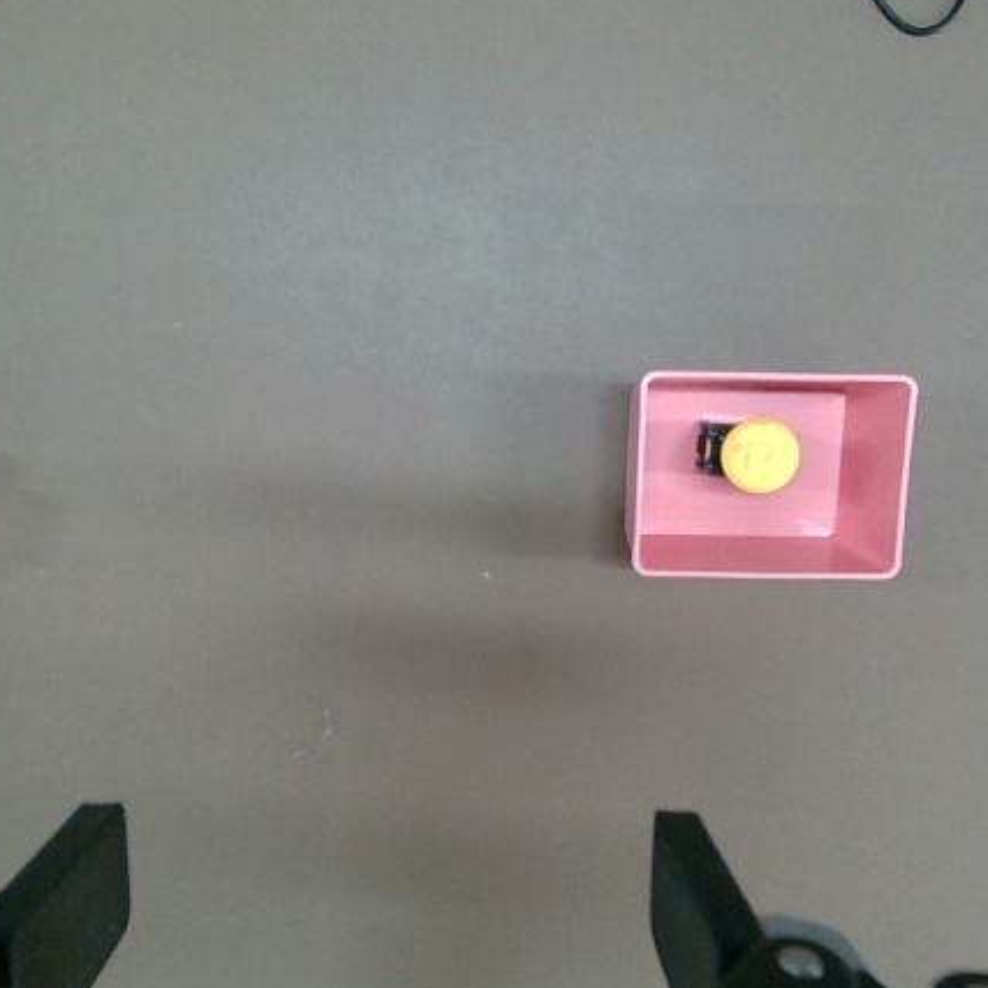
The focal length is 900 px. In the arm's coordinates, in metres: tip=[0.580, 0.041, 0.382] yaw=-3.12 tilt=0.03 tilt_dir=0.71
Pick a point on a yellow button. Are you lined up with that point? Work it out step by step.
Yellow button: pixel (762, 452)
Where the gripper would land: (447, 521)
Offset right in the picture ≈ 0.164 m
Offset up in the picture ≈ 0.046 m
Picture right, in the arm's axes = (cos(yaw), sin(yaw)) = (cos(-3.12), sin(-3.12)) = (-1.000, -0.022)
Picture up, in the arm's axes = (-sin(yaw), cos(yaw)) = (0.022, -1.000)
Move = offset right * picture right + offset up * picture up = 0.164 * (-1.000, -0.022) + 0.046 * (0.022, -1.000) = (-0.163, -0.050) m
Target = tip + move = (0.580, 0.041) + (-0.163, -0.050) = (0.417, -0.009) m
Length of the move = sqrt((-0.163)^2 + (-0.050)^2) = 0.170 m
Lined up (within 0.02 m)? 0.170 >= 0.02, so no
